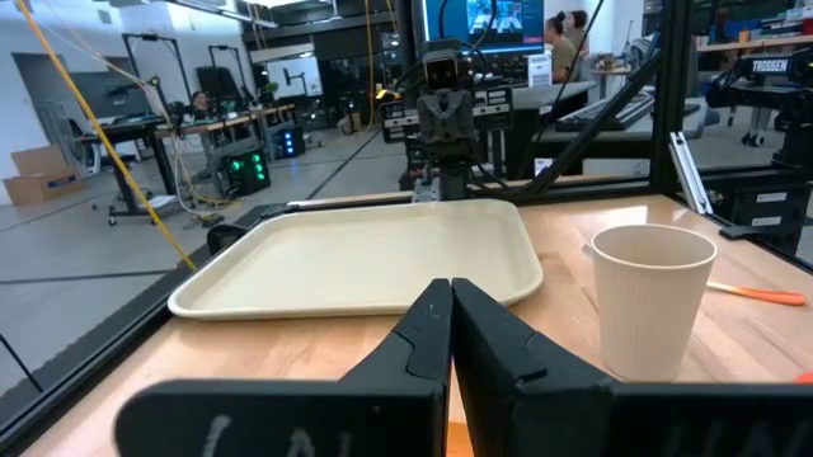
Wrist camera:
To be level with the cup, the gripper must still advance 155 mm.
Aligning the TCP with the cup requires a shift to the right.
